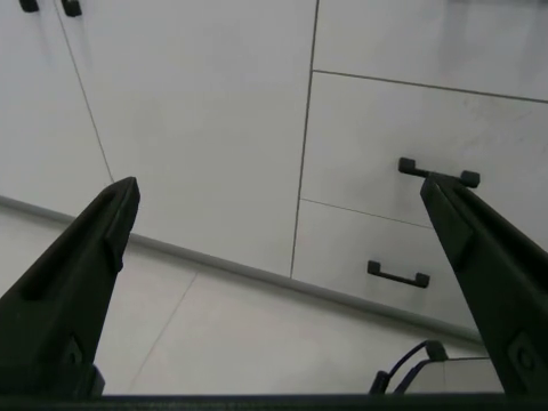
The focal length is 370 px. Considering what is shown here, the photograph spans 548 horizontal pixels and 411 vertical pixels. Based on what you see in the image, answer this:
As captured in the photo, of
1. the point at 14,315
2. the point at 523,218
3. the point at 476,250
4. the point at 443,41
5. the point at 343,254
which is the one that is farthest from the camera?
the point at 343,254

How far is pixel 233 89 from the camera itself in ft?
1.77

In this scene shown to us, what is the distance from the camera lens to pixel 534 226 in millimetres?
530

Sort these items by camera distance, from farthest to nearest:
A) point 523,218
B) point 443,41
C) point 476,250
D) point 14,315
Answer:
point 523,218 → point 443,41 → point 476,250 → point 14,315

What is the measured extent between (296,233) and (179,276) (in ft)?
1.11

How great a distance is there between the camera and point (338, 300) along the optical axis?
823 millimetres

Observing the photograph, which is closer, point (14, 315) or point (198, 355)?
point (14, 315)

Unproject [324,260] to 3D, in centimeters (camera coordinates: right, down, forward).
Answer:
(9.4, 10.2, 69.4)

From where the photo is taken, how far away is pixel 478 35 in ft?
1.35

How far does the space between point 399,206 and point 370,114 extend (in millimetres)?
153

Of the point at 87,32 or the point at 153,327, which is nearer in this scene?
the point at 87,32

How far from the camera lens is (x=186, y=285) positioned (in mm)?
850

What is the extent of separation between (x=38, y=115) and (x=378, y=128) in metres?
0.63

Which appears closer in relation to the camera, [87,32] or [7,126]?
[87,32]

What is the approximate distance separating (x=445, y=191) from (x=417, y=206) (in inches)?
18.46

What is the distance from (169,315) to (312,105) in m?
0.54

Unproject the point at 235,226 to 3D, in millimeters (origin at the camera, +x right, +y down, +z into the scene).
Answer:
(-72, 41, 713)

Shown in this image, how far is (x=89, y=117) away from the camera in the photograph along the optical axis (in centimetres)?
66.3

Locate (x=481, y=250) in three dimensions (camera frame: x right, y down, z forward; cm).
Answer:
(5.6, 1.2, 10.3)

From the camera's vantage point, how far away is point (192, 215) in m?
0.73

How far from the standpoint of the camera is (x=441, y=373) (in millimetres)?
525

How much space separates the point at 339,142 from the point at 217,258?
0.45 meters

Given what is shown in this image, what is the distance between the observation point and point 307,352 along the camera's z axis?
753mm
